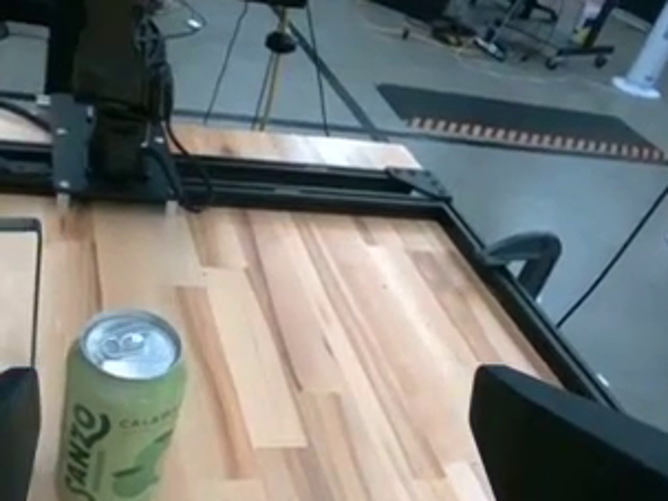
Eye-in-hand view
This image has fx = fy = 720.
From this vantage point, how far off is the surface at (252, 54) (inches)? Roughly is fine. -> 141
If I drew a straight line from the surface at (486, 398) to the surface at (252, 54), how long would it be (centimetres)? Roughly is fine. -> 365
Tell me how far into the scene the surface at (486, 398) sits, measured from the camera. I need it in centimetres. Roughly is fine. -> 11
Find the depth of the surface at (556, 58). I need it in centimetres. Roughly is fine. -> 488
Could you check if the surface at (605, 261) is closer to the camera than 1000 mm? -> no
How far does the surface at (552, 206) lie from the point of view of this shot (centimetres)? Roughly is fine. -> 309
